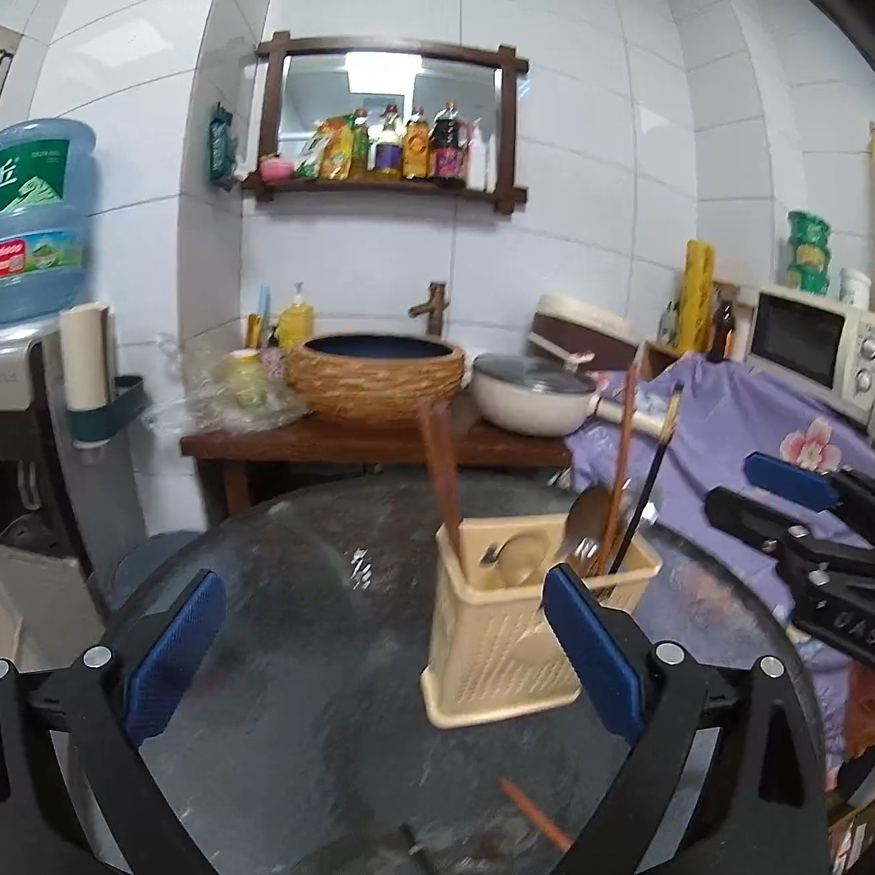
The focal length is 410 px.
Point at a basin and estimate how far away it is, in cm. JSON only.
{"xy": [351, 377], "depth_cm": 75.5}
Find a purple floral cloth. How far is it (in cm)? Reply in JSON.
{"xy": [736, 411], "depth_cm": 74.6}
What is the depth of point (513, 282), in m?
1.092
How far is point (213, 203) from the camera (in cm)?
77.4
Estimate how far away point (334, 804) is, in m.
0.207
